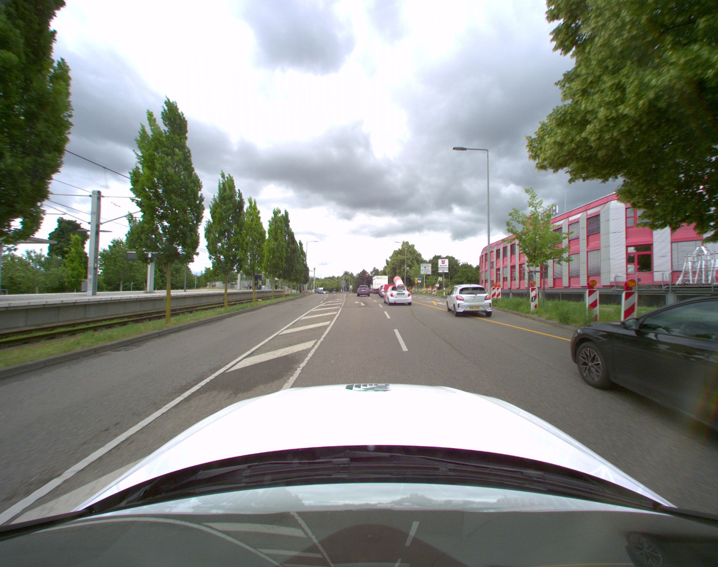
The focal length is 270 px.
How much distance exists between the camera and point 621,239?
782 inches

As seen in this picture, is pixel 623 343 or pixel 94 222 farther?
pixel 94 222

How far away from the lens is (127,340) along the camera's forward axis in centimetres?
699

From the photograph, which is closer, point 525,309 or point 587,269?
point 525,309

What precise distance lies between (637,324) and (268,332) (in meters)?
8.19

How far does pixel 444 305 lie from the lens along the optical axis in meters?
18.3

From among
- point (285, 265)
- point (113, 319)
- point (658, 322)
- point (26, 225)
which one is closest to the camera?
point (658, 322)

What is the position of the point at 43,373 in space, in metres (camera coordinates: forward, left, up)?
(4.65, 5.54, -1.56)

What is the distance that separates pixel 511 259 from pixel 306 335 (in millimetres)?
34758

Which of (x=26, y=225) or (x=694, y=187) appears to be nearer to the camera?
(x=26, y=225)

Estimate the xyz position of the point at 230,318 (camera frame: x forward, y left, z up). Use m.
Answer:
(12.06, 5.99, -1.60)

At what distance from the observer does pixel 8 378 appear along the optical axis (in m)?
4.48

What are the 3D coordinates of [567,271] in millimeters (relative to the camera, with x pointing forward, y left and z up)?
(24968, -18904, 944)

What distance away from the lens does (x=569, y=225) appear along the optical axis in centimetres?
2483

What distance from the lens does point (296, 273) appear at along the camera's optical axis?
38.6 m

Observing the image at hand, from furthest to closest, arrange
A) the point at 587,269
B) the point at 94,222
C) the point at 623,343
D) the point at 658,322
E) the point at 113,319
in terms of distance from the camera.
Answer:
the point at 587,269 > the point at 94,222 > the point at 113,319 > the point at 623,343 > the point at 658,322

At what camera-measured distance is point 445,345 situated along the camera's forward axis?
656 centimetres

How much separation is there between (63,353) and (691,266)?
27.3 meters

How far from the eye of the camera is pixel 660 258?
60.4ft

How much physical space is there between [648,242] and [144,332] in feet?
95.0

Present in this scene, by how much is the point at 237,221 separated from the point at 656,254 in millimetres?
27810

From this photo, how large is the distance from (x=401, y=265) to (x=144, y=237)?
5612 centimetres

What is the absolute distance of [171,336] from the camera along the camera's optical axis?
312 inches
